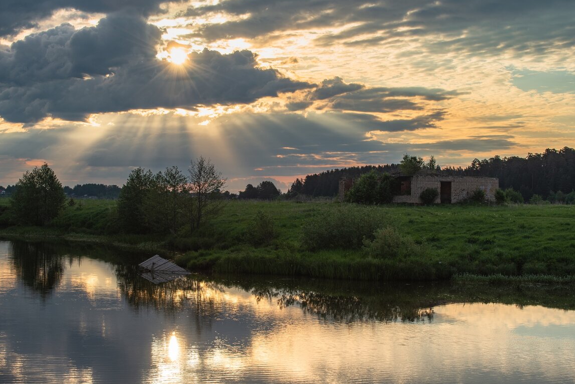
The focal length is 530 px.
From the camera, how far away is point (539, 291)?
90.9ft

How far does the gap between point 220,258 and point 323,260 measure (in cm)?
765

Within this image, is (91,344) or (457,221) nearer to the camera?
(91,344)

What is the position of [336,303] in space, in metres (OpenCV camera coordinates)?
(2.34, 5.37, 25.52)

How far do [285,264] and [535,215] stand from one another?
21850 millimetres

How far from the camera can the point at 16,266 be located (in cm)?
3736

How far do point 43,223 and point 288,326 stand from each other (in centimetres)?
6124

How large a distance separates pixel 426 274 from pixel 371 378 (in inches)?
672

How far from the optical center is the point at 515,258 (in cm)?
3176

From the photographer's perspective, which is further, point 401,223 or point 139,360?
point 401,223

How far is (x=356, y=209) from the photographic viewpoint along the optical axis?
38.7m

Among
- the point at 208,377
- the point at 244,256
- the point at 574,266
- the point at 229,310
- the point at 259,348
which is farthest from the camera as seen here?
the point at 244,256

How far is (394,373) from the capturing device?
15539 mm

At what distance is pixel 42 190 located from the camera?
72.8 m

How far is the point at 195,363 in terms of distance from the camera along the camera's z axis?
1600cm

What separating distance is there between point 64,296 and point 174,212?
24659mm

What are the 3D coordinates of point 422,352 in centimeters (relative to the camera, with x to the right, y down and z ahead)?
(448, 533, 1770)

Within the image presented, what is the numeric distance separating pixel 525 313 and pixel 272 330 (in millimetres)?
11618

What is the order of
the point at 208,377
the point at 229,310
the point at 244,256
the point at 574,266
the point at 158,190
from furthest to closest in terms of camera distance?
the point at 158,190
the point at 244,256
the point at 574,266
the point at 229,310
the point at 208,377

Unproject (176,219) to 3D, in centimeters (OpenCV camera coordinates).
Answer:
(-1078, 270, 5124)

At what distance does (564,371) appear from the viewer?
16020 millimetres

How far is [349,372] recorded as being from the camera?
15555 mm
